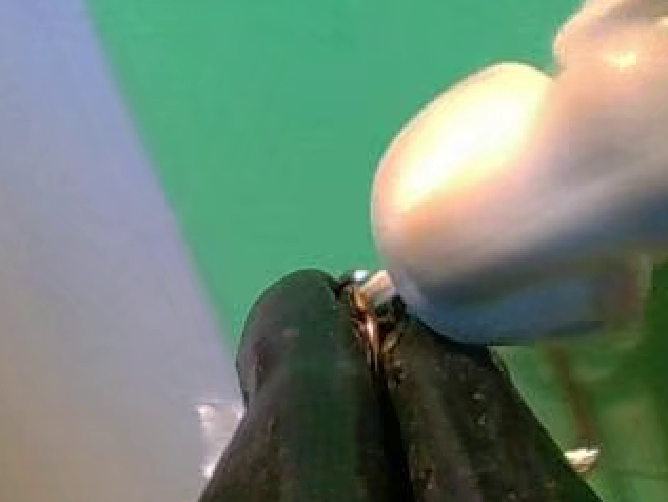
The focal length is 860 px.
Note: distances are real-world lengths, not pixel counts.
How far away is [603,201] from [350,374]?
2.5 centimetres

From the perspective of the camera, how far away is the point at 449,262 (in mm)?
75

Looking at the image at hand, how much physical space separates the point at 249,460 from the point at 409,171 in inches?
1.19

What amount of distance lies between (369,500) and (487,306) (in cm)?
2.2

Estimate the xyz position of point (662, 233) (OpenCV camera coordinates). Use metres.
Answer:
(0.026, -0.001, 0.070)

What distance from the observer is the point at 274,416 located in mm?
69

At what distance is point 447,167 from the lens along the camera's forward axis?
0.08m

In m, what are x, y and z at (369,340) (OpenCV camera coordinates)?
(0.003, 0.009, 0.083)

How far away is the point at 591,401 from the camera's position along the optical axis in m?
0.11

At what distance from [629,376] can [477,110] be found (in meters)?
0.05

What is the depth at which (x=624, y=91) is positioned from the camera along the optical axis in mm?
69

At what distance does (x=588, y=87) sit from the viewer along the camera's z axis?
0.231 ft

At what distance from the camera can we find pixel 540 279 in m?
0.07

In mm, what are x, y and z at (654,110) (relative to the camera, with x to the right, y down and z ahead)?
(25, -11, 68)

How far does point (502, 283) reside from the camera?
75mm

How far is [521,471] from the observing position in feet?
0.21

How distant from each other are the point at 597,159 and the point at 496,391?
0.069 ft
